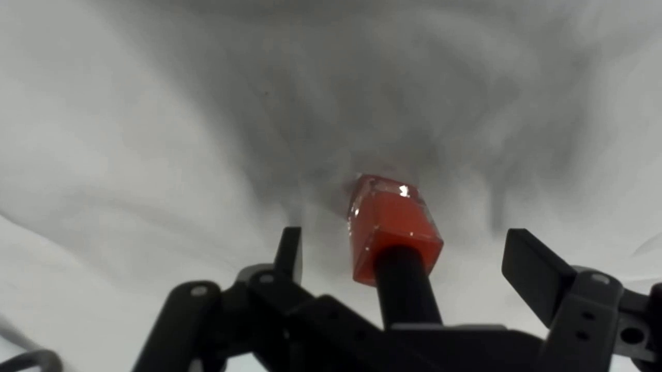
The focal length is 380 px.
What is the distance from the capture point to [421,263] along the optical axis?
128mm

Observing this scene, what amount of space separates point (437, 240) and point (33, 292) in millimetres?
205

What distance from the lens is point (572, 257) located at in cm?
19.0

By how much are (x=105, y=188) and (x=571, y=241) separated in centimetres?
22.0

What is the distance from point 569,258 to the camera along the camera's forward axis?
7.49 inches

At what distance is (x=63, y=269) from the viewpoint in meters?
0.190

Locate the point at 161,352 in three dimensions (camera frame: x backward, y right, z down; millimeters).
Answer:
(-85, -38, 37)

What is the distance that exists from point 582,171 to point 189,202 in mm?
177

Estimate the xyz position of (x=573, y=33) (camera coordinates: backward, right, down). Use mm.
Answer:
(-143, 91, -58)

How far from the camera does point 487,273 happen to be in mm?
194

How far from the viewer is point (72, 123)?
0.513 ft

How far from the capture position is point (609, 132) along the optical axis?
160mm

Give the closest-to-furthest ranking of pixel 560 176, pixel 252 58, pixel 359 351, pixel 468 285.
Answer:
pixel 359 351, pixel 252 58, pixel 560 176, pixel 468 285

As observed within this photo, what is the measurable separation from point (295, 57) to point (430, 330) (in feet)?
0.350

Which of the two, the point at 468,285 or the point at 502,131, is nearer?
the point at 502,131

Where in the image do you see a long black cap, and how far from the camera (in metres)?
(406, 289), 0.114 metres

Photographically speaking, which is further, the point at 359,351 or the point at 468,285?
the point at 468,285

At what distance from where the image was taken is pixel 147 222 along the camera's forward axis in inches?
7.02
